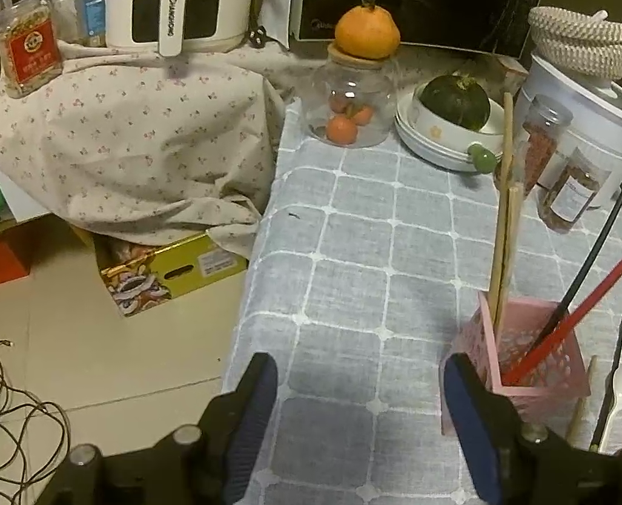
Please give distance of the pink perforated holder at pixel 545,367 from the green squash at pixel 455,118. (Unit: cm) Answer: Straight line: 34.2 cm.
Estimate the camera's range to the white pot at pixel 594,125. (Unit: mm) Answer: The camera is 356 mm from the white pot at pixel 594,125.
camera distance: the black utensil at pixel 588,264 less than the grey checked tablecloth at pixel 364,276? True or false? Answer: True.
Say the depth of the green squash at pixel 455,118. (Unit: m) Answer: 0.443 m from the camera.
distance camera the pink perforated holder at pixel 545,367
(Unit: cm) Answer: I'd estimate 22.5 cm.
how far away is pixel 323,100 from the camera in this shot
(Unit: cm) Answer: About 47.5 cm from the camera.
